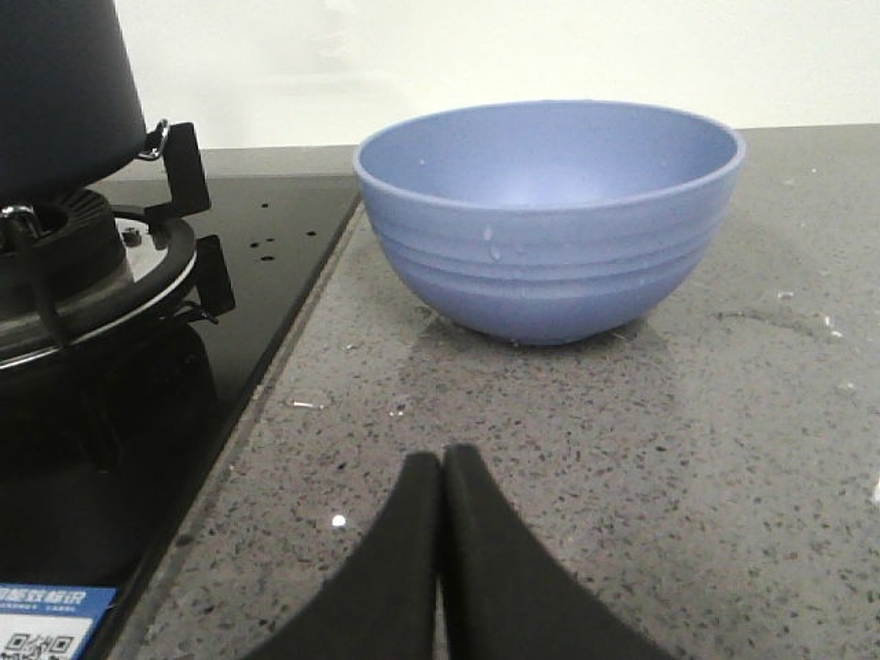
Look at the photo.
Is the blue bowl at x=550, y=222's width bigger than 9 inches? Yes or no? no
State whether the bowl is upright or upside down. The bowl is upright.
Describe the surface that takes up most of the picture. A speckled grey stone countertop
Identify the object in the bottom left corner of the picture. It is a blue and white label with a QR code on it.
